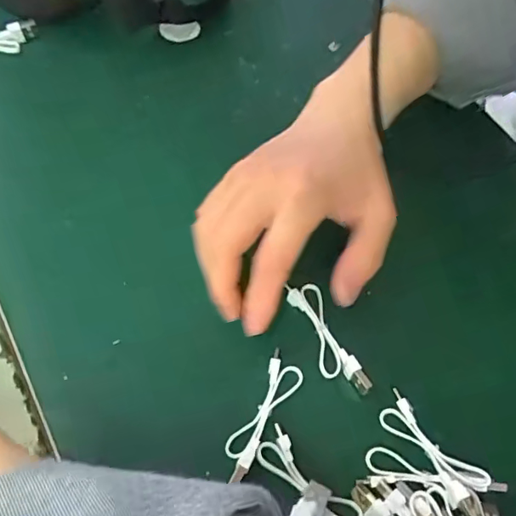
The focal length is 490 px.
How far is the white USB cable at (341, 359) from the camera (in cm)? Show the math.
Endpoints: (300, 286), (361, 395)
Physical size ≈ 7.7 cm
Apparent size = √((361 - 300)² + (395 - 286)²) = 125 px
Depth = focal length · physical size / apparent size = 490 · 7.7 / 125 = 30.2 cm
